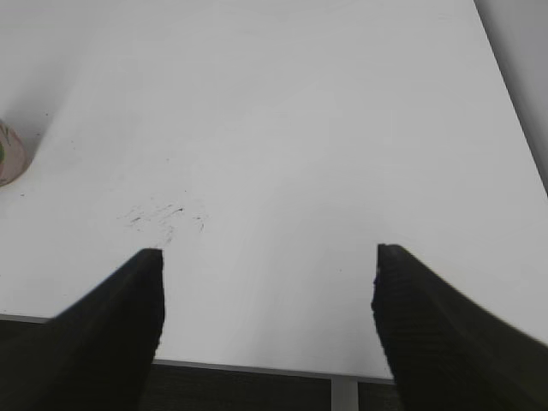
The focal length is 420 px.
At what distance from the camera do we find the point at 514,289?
368 mm

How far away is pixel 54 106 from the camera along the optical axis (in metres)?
0.499

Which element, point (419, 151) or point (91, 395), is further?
point (419, 151)

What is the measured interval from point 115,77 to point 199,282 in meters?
0.305

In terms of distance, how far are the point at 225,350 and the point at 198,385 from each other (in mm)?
878

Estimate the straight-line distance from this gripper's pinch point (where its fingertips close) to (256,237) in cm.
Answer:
27.7

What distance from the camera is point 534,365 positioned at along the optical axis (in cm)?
6.6

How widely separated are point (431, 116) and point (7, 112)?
1.618ft

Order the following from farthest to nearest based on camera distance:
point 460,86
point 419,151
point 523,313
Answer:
point 460,86 → point 419,151 → point 523,313

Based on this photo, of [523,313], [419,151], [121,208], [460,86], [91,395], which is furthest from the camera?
[460,86]

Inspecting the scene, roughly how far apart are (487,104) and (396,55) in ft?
0.434

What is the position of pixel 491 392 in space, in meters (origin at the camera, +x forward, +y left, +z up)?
(0.062, -0.032, -0.030)

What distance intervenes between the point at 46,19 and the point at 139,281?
25.20 inches

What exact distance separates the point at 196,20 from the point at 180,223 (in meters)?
0.336

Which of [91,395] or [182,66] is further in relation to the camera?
[182,66]

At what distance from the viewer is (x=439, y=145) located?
465 mm

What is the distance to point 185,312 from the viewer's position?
0.355 metres

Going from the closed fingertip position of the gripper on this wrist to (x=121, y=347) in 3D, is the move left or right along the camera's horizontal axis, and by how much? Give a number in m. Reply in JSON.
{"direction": "left", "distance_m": 0.032}

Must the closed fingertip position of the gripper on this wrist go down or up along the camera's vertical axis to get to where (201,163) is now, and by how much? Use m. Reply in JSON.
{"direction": "up", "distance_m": 0.053}

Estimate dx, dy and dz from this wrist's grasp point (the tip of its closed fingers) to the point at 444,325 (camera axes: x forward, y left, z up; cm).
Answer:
(-4.2, -3.3, 0.0)

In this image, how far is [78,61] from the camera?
1.798 ft

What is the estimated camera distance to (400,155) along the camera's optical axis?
1.497 ft

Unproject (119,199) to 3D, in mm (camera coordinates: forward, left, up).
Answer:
(421, 156, -10)

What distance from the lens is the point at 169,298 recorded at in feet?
1.186

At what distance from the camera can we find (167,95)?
51.2 centimetres

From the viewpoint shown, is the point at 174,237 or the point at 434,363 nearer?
the point at 434,363

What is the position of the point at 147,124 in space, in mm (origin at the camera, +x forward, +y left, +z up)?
(483, 147, 74)
